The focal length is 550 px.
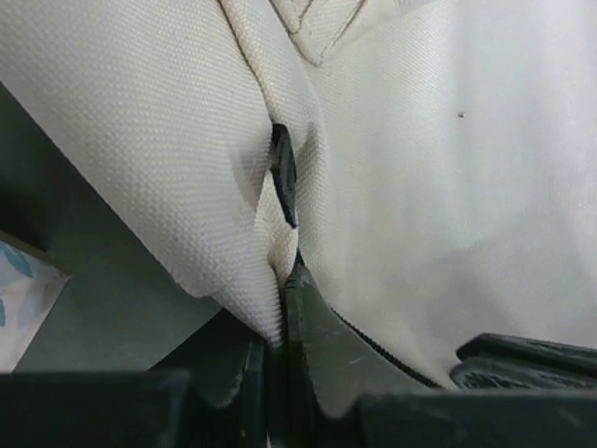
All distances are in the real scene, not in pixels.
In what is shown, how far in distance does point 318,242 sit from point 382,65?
0.062 m

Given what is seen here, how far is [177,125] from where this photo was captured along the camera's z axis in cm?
10.7

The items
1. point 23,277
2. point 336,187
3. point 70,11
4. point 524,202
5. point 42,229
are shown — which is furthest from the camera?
point 524,202

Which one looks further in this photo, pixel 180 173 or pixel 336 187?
pixel 336 187

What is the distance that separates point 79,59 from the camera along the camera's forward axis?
9.4 cm

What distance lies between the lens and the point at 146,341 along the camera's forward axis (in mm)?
169

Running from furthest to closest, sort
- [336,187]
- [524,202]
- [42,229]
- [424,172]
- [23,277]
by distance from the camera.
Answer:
[524,202]
[424,172]
[336,187]
[42,229]
[23,277]

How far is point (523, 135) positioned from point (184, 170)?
0.571 ft

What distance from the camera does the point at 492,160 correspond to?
0.222 metres

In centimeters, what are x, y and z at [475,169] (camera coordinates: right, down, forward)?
(6.9, -2.1, 21.6)

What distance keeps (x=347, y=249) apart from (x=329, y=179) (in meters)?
0.027

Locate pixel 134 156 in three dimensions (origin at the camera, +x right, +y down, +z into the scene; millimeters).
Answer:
(-30, -12, 99)

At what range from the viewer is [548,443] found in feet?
0.105

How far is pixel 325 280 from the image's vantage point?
17.0cm

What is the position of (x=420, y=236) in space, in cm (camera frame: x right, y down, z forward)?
(4.4, 0.4, 20.2)

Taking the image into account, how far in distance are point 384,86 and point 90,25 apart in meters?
0.105

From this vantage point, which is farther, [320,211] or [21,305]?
[320,211]

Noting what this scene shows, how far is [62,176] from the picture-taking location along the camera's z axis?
0.144 meters

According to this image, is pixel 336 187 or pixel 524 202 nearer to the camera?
pixel 336 187

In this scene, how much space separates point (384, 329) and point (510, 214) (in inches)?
3.20

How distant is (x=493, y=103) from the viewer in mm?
217

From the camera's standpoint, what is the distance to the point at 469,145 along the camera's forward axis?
21.2 centimetres

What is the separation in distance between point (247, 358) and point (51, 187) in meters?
0.088
